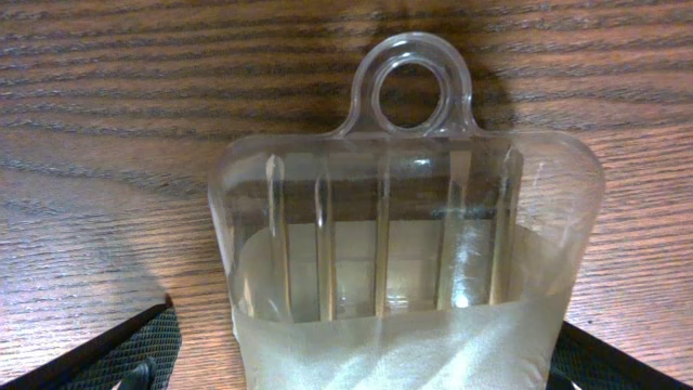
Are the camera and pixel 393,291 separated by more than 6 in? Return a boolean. False
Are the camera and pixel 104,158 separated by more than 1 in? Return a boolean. True
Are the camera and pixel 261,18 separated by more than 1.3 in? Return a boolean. True
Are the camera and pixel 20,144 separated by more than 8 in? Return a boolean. False
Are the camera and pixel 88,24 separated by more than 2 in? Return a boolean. True
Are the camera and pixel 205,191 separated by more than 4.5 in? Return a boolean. False
